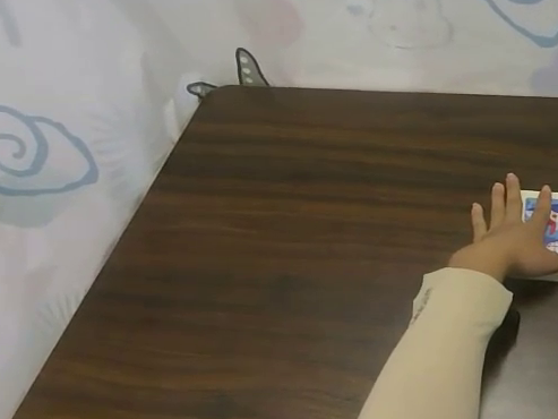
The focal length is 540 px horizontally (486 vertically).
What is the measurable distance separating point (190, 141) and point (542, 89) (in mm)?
428

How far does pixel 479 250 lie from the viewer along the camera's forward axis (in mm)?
404

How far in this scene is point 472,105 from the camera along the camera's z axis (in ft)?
2.038

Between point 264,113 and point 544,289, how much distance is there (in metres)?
0.427

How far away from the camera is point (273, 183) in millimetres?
627

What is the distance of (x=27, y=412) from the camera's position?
54.1 cm

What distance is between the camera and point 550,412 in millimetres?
390

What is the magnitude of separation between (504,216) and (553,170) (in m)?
0.096

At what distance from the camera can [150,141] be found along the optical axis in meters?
0.675

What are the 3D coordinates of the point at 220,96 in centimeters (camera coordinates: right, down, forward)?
(-7.2, -16.5, 76.8)

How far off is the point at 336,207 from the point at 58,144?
26.4 centimetres

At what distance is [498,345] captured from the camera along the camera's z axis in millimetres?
430

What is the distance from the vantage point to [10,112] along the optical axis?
541 mm

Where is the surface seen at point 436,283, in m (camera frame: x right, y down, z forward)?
(0.110, 0.059, 0.378)

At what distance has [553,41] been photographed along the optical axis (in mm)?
535

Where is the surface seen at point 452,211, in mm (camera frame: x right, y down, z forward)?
(171, 2, 529)
